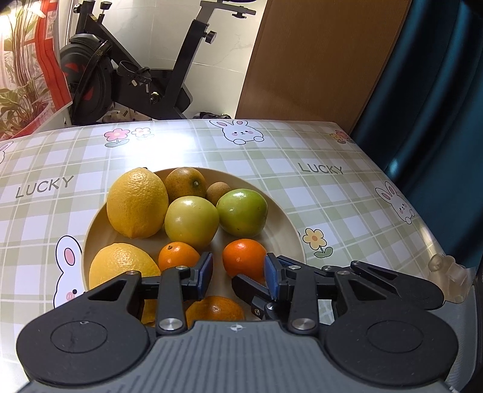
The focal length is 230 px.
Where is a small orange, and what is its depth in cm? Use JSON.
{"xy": [177, 253], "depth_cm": 15.1}
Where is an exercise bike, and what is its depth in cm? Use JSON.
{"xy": [156, 93], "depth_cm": 82.3}
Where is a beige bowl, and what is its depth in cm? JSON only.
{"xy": [279, 238], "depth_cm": 21.8}
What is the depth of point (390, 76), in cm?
37.5
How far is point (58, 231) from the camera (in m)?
0.17
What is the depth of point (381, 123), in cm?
44.5
